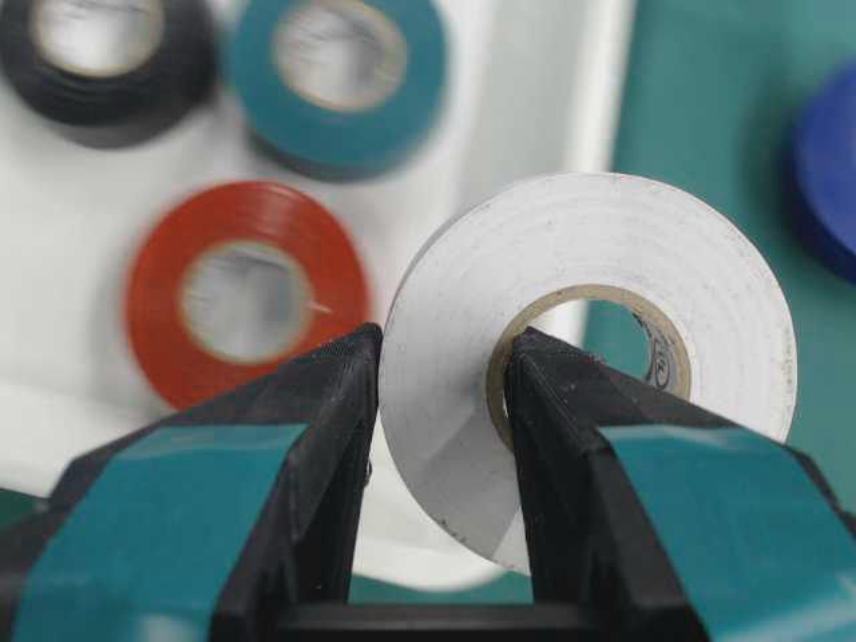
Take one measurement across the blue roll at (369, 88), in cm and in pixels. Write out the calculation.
Physical span ≈ 6.2 cm
Endpoints: (236, 88), (443, 88)
Span in pixels = 443 - 236 = 207 px
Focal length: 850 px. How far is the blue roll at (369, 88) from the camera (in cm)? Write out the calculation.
Distance from the camera = focal length × physical span / span in pixels = 850 × 6.2 / 207 = 25.5 cm
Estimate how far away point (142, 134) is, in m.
0.266
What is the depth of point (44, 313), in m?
0.259
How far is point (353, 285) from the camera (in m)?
0.244
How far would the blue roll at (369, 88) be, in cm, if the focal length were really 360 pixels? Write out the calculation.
Distance from the camera = focal length × physical span / span in pixels = 360 × 6.2 / 207 = 10.8 cm
